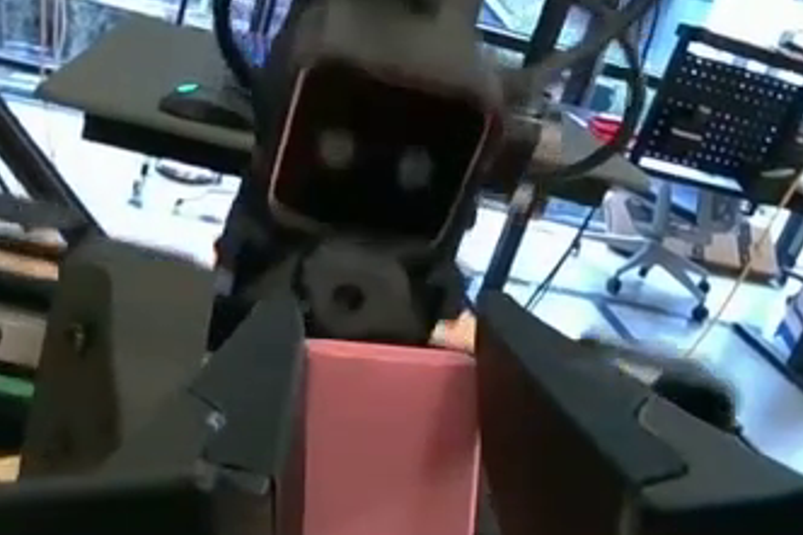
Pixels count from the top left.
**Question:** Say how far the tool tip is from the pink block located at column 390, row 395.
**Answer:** Distance is 0.8in.

